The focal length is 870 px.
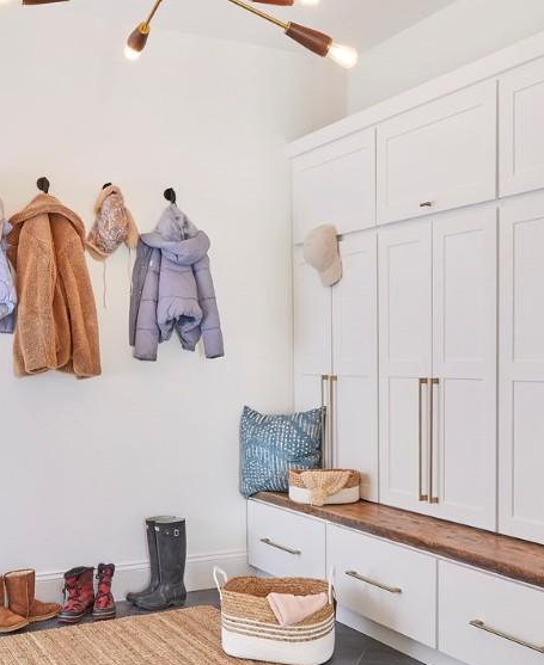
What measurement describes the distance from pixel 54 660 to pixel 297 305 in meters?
2.11

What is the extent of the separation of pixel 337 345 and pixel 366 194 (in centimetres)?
74

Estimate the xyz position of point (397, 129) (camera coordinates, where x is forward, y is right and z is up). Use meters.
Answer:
(3.67, 0.53, 0.87)

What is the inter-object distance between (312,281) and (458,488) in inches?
56.0

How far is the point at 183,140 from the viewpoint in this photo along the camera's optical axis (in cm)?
430

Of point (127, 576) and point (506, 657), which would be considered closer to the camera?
point (506, 657)

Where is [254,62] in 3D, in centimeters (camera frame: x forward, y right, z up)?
(447, -9, 140)

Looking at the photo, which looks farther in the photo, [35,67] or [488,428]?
[35,67]

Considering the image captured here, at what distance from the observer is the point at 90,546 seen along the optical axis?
403 cm

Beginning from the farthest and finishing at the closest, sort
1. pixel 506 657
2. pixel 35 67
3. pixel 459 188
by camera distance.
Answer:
pixel 35 67 > pixel 459 188 > pixel 506 657

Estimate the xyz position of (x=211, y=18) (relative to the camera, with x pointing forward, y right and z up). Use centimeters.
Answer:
(406, -29, 149)

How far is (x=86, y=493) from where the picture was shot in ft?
13.2

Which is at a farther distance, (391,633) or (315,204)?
(315,204)

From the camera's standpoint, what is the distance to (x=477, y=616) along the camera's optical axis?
2.86 meters

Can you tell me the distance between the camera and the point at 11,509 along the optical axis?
3869 mm

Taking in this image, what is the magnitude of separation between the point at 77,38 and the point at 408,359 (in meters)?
2.14

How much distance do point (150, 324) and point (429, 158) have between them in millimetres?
1493

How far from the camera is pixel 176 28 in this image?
4.20m

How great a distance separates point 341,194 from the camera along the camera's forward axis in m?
4.09

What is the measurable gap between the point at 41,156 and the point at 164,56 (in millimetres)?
819

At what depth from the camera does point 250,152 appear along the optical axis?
447 centimetres

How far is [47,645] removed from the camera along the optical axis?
3257mm

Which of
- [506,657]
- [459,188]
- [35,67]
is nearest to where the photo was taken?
[506,657]
